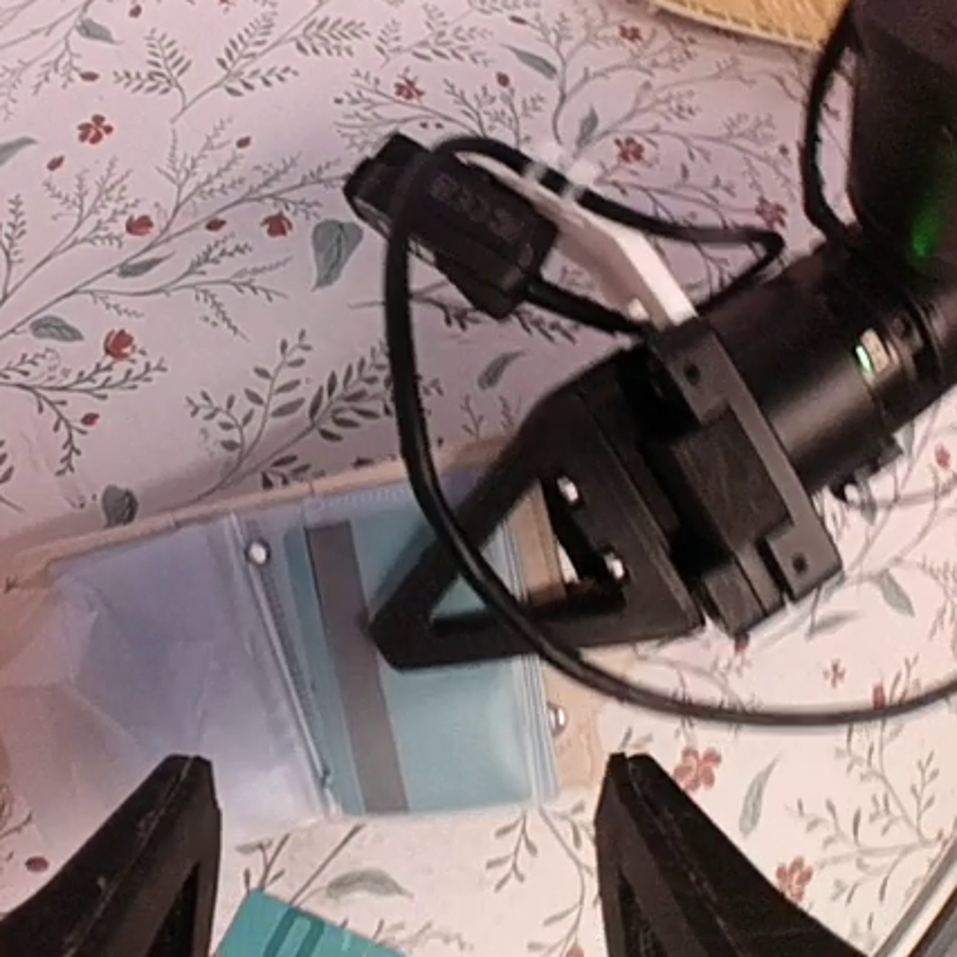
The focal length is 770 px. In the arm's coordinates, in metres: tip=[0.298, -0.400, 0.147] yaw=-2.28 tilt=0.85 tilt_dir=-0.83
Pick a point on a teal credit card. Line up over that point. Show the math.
Teal credit card: at (270, 928)
Where the gripper would land: (354, 753)
Offset right in the image ≈ -0.023 m
Offset up in the image ≈ -0.061 m
Image right, in the arm's axes = (cos(yaw), sin(yaw)) = (cos(-2.28), sin(-2.28)) = (-0.651, -0.759)
Image up, in the arm's axes = (-sin(yaw), cos(yaw)) = (0.759, -0.651)
Move = offset right × image right + offset up × image up = -0.023 × (-0.651, -0.759) + (-0.061) × (0.759, -0.651) = (-0.031, 0.057) m
Target = tip + move = (0.298, -0.400) + (-0.031, 0.057) = (0.267, -0.343) m
Distance to move = √((-0.031)² + 0.057²) = 0.065 m
Lined up already (within 0.02 m)? 0.065 ≥ 0.02, so no
